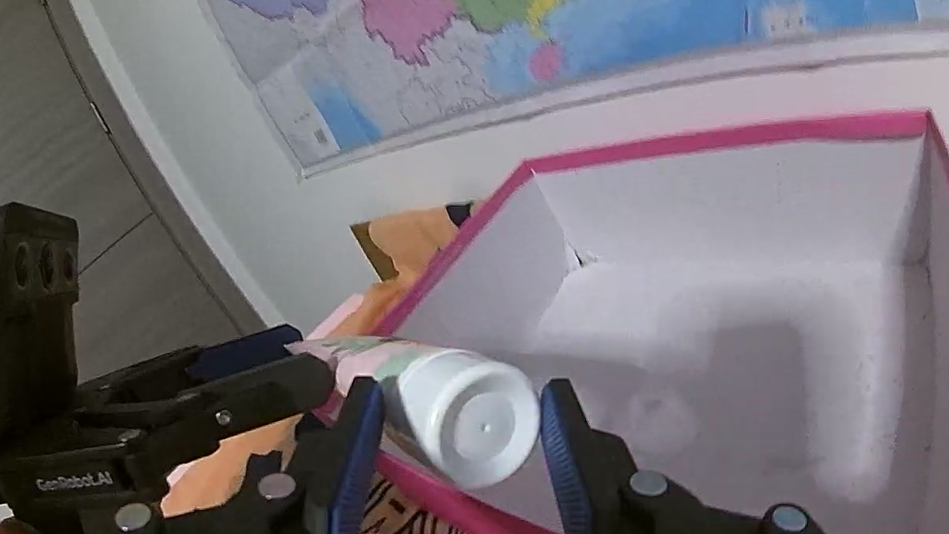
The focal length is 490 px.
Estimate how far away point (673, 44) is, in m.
0.277
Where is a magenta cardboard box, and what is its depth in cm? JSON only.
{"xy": [764, 305], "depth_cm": 26.5}
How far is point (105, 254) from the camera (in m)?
1.100
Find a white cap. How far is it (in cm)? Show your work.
Location: (471, 410)
Edges: (421, 448), (522, 373)
Size in pixels = sqrt((522 - 421)**2 + (448 - 373)**2) = 126 px
Real size ~ 3.0 cm
Distance from the camera = focal length * real size / size in pixels = 490 * 3.0 / 126 = 11.7 cm
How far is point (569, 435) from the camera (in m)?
0.097
